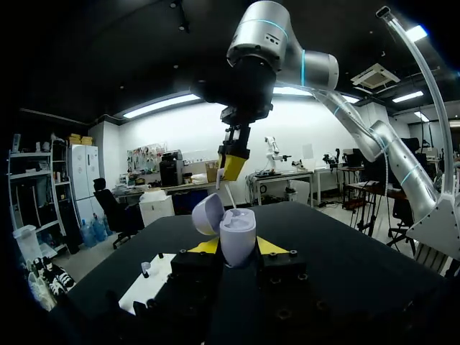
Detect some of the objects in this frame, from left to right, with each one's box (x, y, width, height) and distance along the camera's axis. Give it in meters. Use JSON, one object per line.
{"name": "black office chair", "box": [93, 178, 51, 71], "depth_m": 1.726}
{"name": "white cabinet", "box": [139, 196, 36, 30], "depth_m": 1.916}
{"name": "cardboard box", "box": [205, 161, 13, 22], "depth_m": 2.446}

